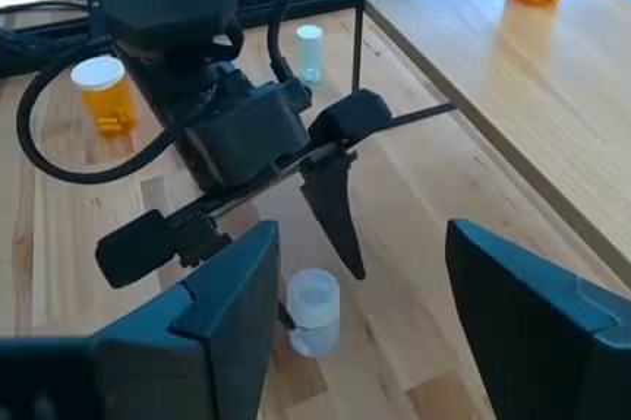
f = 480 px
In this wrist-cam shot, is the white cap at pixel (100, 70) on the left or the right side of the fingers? left
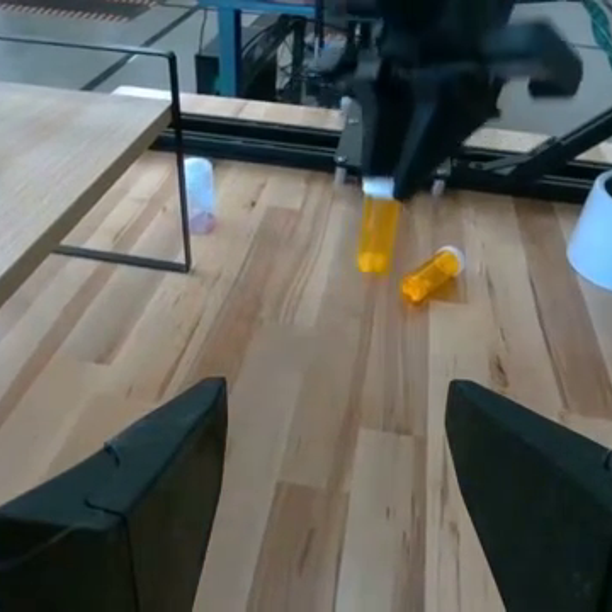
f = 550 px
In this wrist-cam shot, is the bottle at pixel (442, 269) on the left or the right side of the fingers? right
